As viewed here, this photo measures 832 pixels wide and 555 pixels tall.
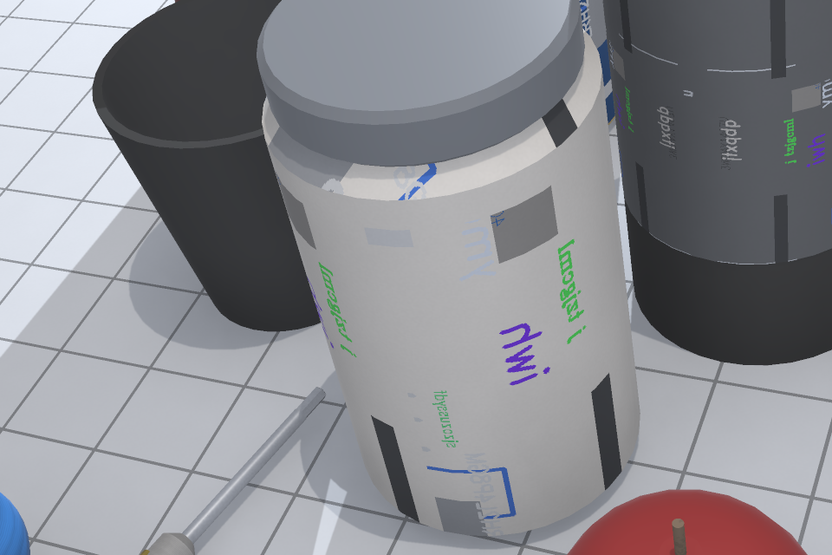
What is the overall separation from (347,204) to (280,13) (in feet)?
0.168

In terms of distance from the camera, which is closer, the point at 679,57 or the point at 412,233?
the point at 412,233

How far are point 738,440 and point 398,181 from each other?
14.8cm

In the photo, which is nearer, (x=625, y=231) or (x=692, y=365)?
(x=692, y=365)

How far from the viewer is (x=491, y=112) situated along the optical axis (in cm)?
31.6

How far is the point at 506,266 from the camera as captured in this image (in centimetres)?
33.9

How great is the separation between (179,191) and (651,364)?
0.478ft

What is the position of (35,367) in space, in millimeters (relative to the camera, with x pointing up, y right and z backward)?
(-29, -123, -491)

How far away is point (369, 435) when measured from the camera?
39.8 cm

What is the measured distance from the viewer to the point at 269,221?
0.442 meters

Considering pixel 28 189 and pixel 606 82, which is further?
pixel 28 189

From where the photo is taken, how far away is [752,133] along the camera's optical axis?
38.0 centimetres

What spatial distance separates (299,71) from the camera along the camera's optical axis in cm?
33.0

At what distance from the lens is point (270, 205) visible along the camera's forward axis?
17.21 inches

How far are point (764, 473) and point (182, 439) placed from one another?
0.560 feet

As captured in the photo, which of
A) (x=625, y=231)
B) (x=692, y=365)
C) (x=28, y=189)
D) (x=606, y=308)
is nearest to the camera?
(x=606, y=308)

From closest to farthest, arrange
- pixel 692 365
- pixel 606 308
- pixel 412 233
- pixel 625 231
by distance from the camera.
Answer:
pixel 412 233 → pixel 606 308 → pixel 692 365 → pixel 625 231

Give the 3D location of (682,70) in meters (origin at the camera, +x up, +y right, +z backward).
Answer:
(0.051, 0.066, -0.375)

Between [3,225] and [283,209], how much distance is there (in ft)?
0.510

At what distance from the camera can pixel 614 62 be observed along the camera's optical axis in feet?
1.312

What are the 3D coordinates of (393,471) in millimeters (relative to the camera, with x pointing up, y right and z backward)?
(-51, -6, -400)

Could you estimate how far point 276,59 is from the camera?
335 mm

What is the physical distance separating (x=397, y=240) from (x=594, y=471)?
4.01 inches
